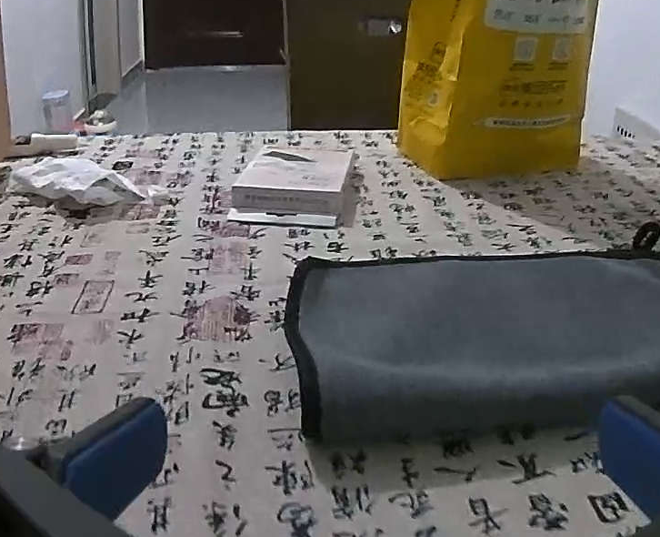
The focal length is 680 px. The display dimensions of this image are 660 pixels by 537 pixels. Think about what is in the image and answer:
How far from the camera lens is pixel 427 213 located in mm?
595

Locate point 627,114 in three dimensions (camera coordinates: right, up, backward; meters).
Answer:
(0.782, 0.404, -1.639)

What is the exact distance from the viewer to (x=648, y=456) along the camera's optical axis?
11.4 cm

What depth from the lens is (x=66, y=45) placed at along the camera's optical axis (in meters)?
3.094

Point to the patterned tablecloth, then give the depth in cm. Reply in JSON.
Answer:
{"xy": [98, 359], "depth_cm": 39.3}

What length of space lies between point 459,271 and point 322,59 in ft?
3.107

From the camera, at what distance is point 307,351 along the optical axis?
1.149 feet

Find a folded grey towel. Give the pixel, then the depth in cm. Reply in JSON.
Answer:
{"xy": [525, 336], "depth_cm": 38.0}

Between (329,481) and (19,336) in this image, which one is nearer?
(329,481)

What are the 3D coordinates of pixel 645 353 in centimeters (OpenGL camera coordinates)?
(17.9, -5.0, -35.7)

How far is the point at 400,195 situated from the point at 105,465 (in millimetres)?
536

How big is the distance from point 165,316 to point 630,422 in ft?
1.161

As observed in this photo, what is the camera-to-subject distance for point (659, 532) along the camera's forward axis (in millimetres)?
68

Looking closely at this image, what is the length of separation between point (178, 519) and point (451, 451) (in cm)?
13.6

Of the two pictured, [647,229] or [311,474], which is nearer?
[311,474]

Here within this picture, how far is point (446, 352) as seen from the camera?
1.195ft

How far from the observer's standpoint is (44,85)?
2.825 meters

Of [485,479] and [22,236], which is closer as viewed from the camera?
[485,479]

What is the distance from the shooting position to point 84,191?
0.573 metres
